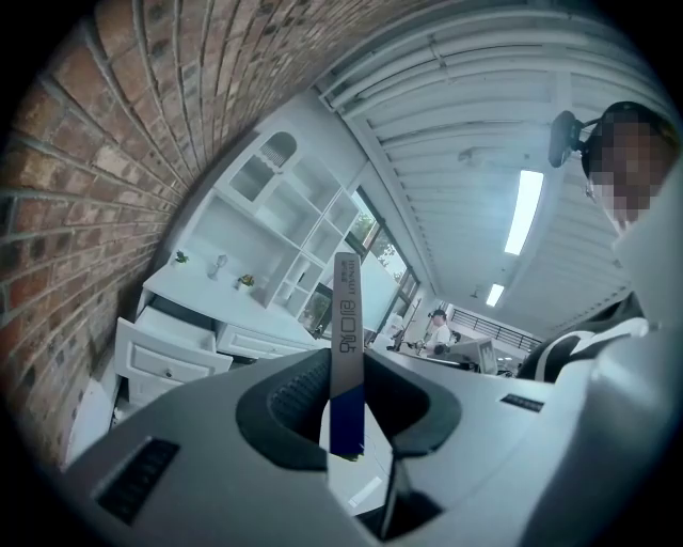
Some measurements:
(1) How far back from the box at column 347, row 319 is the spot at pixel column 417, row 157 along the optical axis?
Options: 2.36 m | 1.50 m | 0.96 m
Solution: 1.50 m
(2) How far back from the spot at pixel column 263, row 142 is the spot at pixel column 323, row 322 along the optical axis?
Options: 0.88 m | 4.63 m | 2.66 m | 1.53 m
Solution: 1.53 m
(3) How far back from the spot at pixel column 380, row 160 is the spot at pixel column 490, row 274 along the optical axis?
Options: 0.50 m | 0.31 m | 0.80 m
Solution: 0.80 m
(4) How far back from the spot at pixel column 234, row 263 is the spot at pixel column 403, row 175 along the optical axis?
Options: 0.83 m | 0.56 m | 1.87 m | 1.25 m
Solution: 0.83 m
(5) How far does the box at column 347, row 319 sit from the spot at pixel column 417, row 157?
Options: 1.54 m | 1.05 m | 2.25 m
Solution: 2.25 m
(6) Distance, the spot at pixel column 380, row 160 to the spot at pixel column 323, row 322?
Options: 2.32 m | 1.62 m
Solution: 2.32 m
